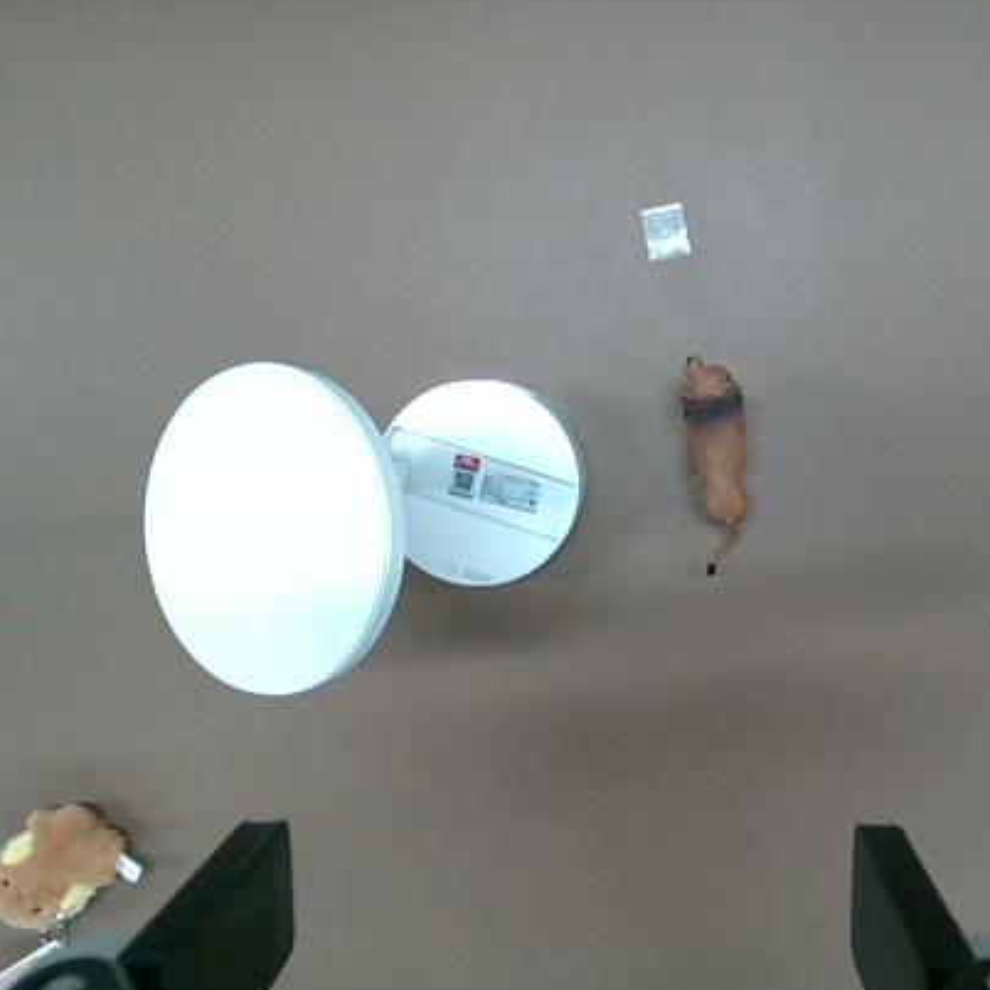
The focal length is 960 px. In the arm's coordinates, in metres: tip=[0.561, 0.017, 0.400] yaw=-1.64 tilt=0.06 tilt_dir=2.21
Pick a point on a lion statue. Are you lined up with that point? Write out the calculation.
Lion statue: at (717, 442)
Where the gripper would land: (649, 504)
Offset right in the picture ≈ 0.039 m
Offset up in the picture ≈ 0.041 m
Picture right, in the arm's axes = (cos(yaw), sin(yaw)) = (cos(-1.64), sin(-1.64)) = (-0.069, -0.998)
Picture up, in the arm's axes = (-sin(yaw), cos(yaw)) = (0.998, -0.069)
Move = offset right × picture right + offset up × picture up = 0.039 × (-0.069, -0.998) + 0.041 × (0.998, -0.069) = (0.038, -0.042) m
Target = tip + move = (0.561, 0.017) + (0.038, -0.042) = (0.599, -0.025) m
Length of the move = √(0.038² + (-0.042)²) = 0.057 m
Lined up (within 0.02 m)? 0.057 ≥ 0.02, so no
